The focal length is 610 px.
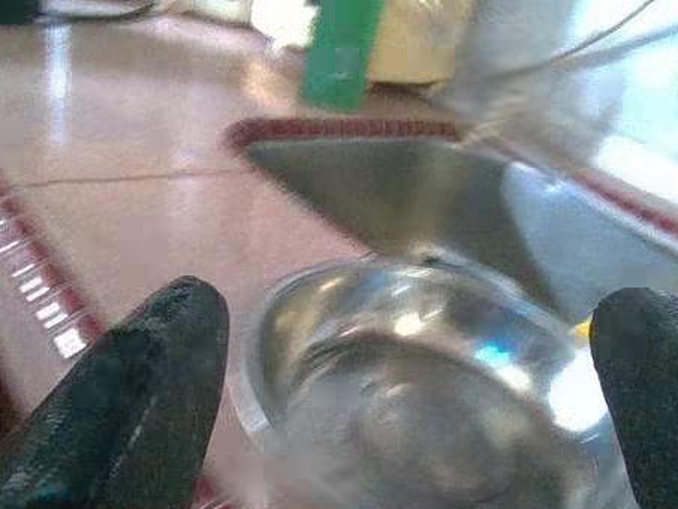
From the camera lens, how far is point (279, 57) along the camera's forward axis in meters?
0.740

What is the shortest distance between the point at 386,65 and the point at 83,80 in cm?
30.4

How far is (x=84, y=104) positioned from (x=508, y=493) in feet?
1.308

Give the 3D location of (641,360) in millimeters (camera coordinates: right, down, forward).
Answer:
(43, 15, 84)

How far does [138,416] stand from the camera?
6.5cm

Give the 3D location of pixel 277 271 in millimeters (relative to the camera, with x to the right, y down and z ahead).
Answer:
(-30, 9, 298)

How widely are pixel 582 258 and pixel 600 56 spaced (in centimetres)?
22.3

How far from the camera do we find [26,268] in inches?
10.30

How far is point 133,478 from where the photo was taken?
0.064m

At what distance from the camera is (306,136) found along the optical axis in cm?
53.1

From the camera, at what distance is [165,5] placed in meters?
0.818

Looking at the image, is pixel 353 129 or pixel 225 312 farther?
pixel 353 129

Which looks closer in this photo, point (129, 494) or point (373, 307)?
point (129, 494)

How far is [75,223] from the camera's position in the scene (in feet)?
0.977

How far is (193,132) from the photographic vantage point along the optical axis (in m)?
0.446

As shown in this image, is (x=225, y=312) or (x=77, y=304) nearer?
(x=225, y=312)

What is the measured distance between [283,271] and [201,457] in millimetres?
211

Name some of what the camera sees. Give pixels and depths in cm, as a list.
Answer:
- bowl [434,430]: 22.5 cm
